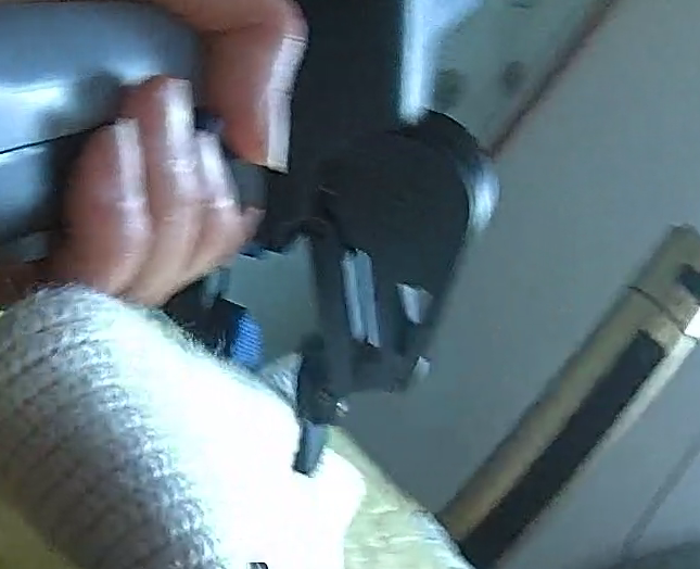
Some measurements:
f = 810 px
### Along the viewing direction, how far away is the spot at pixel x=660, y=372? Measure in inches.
Approx. 44.8 in.

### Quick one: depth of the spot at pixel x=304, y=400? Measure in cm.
Approx. 27.3 cm.

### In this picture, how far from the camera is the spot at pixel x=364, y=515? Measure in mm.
Approx. 709 mm.

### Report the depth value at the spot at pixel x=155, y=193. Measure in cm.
Approx. 15.2 cm.

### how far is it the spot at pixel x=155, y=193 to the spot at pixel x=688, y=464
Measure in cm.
Approx. 156.8 cm.

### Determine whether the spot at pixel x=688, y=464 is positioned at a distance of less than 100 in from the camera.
Yes.

